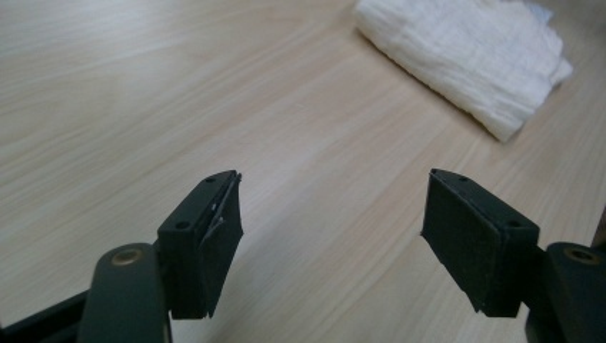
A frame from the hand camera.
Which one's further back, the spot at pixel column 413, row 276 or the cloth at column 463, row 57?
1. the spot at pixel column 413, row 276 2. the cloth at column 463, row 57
2
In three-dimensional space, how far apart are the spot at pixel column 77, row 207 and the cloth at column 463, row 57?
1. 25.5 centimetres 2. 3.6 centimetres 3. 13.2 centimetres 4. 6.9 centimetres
1
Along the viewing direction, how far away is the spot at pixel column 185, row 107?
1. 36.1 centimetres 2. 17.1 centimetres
2
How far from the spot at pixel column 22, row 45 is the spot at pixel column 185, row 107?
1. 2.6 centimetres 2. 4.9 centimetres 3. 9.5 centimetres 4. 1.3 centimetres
3
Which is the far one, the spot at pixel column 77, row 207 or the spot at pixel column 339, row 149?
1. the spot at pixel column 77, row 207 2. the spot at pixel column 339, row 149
2
